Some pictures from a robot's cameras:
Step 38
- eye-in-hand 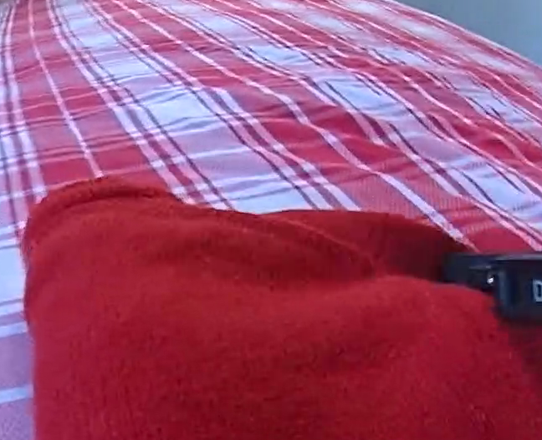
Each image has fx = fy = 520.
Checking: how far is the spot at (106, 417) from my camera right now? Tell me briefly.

112 mm or so.

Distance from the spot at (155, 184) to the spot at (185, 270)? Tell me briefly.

They're about 161 mm apart.

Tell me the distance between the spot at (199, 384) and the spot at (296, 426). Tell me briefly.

Best guess: 26 mm.

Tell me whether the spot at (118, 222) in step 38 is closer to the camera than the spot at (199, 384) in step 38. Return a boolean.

False

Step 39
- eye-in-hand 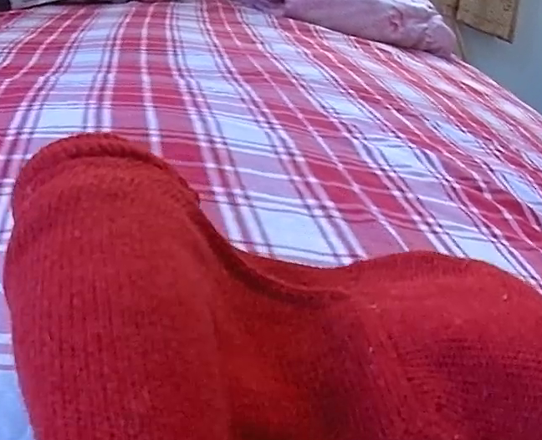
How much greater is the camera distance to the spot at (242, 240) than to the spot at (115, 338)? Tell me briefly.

Around 219 mm deeper.

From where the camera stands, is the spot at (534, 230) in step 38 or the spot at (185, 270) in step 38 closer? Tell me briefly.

The spot at (185, 270) in step 38.

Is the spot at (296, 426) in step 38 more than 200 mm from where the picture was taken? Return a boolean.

False

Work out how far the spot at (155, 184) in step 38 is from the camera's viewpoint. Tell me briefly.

Depth: 309 mm.

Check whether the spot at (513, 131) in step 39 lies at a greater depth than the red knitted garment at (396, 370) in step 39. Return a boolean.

True

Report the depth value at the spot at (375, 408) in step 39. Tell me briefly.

It's roughly 131 mm from the lens.

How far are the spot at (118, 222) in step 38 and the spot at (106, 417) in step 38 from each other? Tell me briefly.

About 82 mm apart.

